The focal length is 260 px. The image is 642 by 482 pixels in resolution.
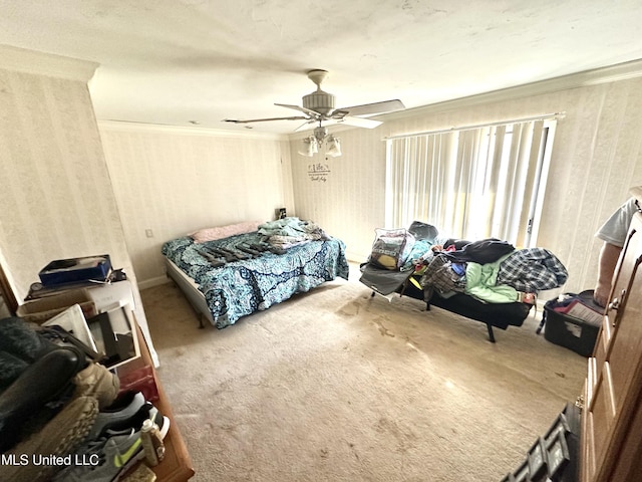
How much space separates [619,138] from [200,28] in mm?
3072

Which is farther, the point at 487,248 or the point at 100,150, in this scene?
the point at 487,248

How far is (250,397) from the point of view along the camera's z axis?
1841 mm

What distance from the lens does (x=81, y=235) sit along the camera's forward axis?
1786 millimetres

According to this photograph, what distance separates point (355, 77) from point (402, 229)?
173 cm

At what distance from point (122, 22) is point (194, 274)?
2057mm

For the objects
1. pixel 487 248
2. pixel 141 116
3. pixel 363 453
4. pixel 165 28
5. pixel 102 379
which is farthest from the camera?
pixel 141 116

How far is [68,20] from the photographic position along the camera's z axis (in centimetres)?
114

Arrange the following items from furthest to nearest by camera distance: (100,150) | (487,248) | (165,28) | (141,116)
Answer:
1. (141,116)
2. (487,248)
3. (100,150)
4. (165,28)

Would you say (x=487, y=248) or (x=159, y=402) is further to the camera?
(x=487, y=248)

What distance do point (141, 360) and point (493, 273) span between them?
2.70m

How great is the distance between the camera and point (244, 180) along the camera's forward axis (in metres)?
4.46

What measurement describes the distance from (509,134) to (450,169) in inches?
24.5

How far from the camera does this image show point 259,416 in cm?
169

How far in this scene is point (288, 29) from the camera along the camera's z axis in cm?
127

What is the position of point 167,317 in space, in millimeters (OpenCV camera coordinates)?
(-1710, 852, 2881)

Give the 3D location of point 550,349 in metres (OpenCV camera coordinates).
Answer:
(1.90, 0.90, 2.15)

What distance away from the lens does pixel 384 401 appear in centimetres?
176

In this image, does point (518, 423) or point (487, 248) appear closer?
point (518, 423)

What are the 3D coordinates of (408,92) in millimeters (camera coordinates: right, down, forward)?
(842, -1420, 2488)

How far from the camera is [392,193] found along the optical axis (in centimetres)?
370

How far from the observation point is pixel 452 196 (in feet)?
10.1

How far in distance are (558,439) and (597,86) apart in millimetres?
2625
